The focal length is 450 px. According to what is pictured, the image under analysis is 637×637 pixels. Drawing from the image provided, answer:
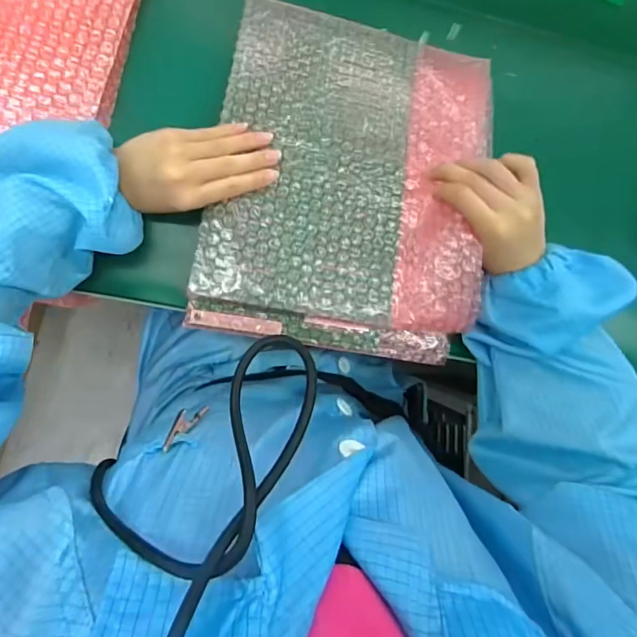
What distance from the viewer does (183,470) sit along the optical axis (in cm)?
26.2

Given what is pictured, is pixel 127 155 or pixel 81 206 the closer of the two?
pixel 81 206

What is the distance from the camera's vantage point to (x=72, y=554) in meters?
0.222

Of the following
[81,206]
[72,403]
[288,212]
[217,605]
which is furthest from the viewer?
[72,403]

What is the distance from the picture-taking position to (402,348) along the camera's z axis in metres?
0.427

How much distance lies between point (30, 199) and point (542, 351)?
396 mm

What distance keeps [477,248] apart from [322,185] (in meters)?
0.138

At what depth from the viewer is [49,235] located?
0.297 m

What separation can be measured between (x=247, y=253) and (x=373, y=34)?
0.248 metres

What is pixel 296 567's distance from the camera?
21.6cm

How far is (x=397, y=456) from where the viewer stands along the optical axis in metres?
0.326

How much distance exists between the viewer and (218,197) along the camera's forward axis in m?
0.344

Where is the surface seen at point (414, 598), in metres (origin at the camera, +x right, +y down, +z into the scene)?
(0.041, 0.119, 0.226)

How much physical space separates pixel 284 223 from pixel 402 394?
0.356 metres

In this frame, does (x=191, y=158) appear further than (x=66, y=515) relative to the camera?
Yes

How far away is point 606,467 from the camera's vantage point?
14.68 inches

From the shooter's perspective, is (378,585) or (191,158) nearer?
(378,585)

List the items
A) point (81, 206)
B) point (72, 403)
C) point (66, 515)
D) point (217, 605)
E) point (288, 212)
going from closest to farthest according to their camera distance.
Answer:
point (217, 605)
point (66, 515)
point (81, 206)
point (288, 212)
point (72, 403)

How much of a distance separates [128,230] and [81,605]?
22.5 cm

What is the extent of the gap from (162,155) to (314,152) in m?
0.129

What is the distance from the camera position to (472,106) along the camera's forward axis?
1.285 ft

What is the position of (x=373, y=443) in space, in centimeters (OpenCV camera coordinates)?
(3.5, 8.0, 32.7)

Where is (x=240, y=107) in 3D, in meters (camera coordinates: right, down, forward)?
(-0.068, -0.183, 0.363)
